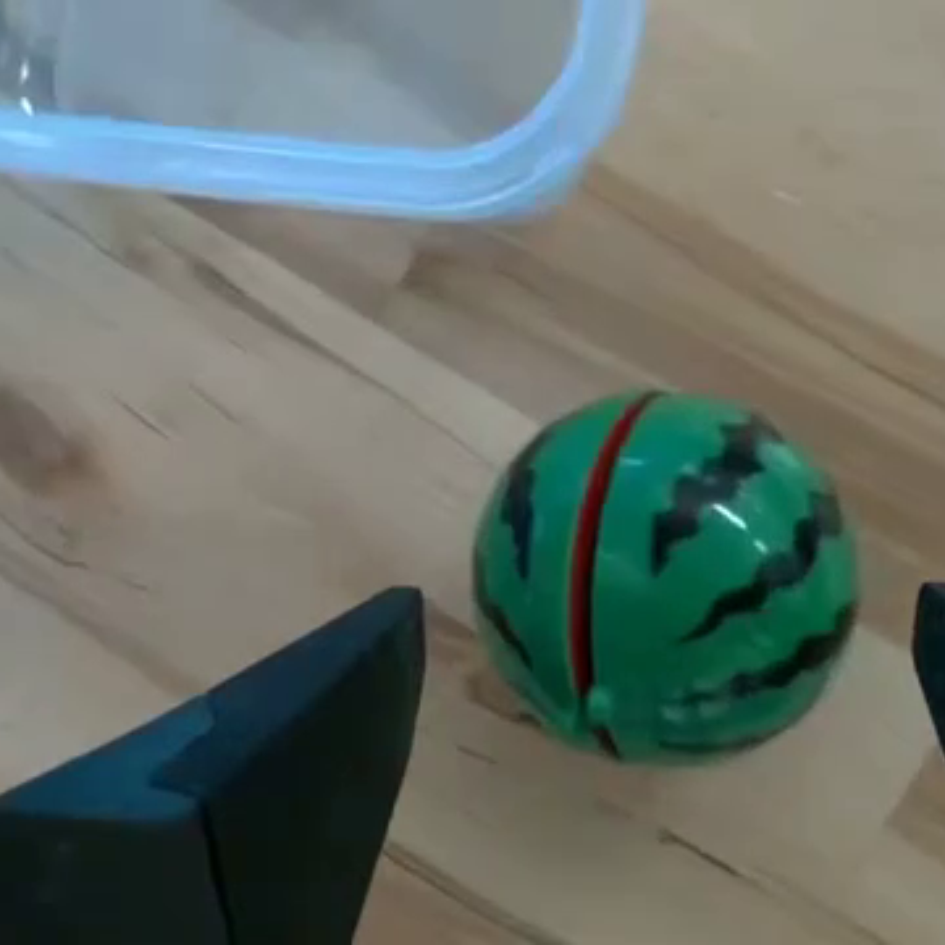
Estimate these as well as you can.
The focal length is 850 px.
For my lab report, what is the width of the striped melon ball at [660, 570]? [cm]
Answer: Just about 5.9 cm.
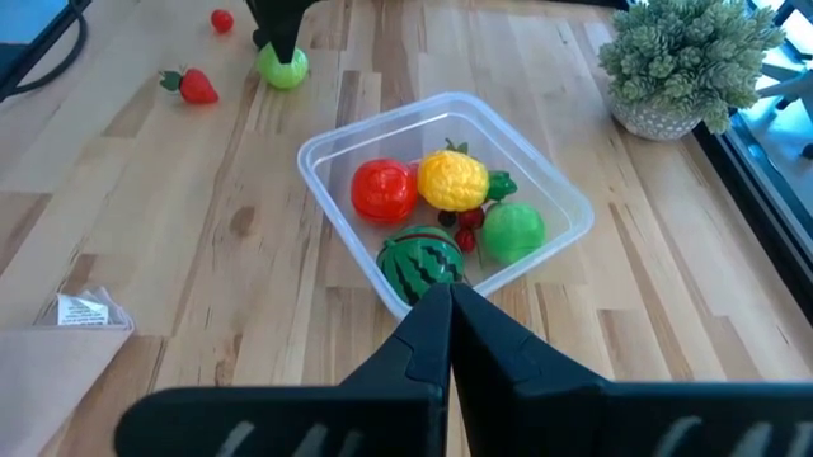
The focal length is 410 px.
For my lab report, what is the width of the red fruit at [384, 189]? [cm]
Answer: Just about 5.5 cm.
